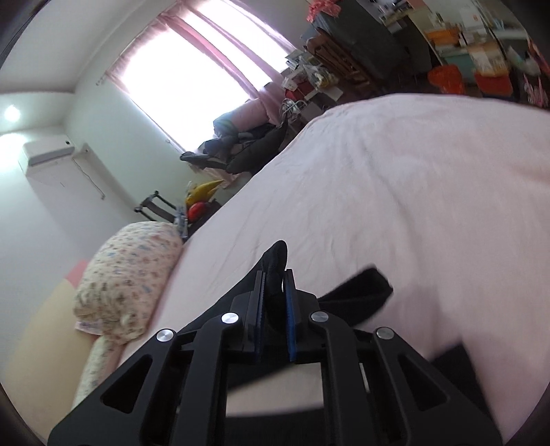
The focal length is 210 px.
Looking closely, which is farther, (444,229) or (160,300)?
(160,300)

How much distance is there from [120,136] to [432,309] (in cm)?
292.5

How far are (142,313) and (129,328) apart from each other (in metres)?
0.160

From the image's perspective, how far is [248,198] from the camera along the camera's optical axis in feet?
2.827

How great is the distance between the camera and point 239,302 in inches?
3.60

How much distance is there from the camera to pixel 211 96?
1.862m

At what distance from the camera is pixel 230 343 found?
0.067 m

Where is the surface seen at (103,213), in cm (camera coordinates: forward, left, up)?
(181.8, 193.4, 10.9)

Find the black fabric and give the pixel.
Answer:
[358,292]

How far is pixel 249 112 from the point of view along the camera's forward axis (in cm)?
141.6

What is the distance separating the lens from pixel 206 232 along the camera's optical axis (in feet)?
3.331

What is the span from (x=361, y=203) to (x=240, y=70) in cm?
222.3

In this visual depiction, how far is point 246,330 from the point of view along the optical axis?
0.074m

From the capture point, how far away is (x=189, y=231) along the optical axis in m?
1.601

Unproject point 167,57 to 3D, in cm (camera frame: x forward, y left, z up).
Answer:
(158.8, 120.9, 185.7)

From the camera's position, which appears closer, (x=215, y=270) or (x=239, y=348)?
(x=239, y=348)

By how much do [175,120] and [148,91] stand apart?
0.547m

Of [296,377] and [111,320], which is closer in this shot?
[296,377]
